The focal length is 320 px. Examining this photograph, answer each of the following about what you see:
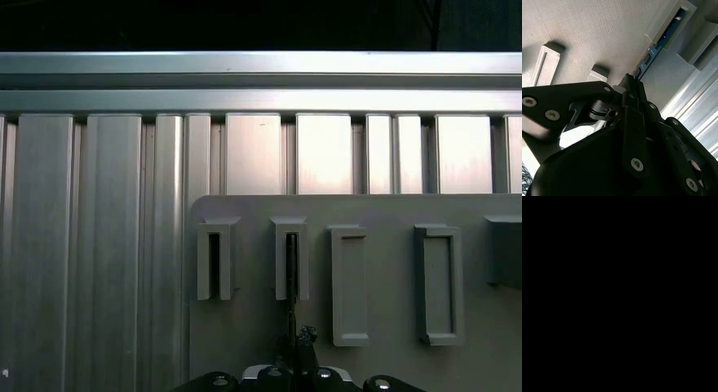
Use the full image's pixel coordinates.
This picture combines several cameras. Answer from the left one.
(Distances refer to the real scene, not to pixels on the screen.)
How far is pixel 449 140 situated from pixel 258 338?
151mm

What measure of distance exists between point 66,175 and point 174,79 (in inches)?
3.17

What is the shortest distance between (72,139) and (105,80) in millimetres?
37

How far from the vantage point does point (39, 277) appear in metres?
0.175

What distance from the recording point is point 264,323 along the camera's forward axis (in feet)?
0.558

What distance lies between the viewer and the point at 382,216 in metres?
0.172

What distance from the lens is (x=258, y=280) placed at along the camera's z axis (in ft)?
0.559

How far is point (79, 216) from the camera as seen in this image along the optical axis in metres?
0.177

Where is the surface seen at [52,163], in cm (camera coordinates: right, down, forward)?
(-11.5, -2.0, 17.8)

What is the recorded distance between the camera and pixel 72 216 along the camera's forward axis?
0.177 m

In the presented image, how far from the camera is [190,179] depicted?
17.8cm

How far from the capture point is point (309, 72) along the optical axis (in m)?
0.179

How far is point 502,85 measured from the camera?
183 millimetres

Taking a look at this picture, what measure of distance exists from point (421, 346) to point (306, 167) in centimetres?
11.4

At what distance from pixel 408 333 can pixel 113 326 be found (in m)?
0.158

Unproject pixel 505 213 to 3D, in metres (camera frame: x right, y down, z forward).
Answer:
(0.134, 0.007, 0.174)

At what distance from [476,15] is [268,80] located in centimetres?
120.8

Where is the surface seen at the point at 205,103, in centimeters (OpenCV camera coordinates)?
(-3.0, -5.3, 17.9)
